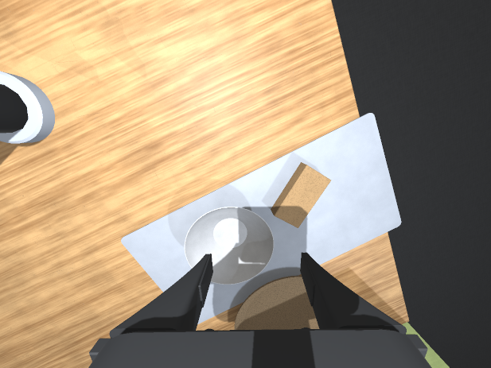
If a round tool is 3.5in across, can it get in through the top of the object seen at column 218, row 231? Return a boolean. true
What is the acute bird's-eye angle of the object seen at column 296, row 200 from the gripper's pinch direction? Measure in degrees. 58
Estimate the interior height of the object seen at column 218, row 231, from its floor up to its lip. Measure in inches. 1.9
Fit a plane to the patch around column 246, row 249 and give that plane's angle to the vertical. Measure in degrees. 45
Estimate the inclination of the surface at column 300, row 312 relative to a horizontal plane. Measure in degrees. 0
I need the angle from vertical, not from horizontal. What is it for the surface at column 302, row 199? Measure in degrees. 90
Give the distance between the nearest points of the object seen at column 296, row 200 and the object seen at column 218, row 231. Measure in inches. 0.9
